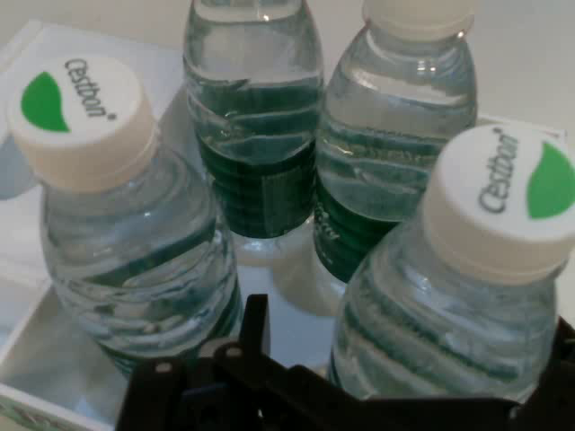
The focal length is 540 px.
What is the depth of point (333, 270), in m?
0.27
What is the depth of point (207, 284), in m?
0.17
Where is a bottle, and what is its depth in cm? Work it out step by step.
Location: (137, 240)
Edge pixels: (41, 236), (203, 183)
Size in pixels = sqrt((203 - 41)^2 + (236 - 183)^2) = 170 px
Actual size: about 4.9 cm
Depth = focal length * actual size / size in pixels = 540 * 4.9 / 170 = 15.6 cm
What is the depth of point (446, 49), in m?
0.17
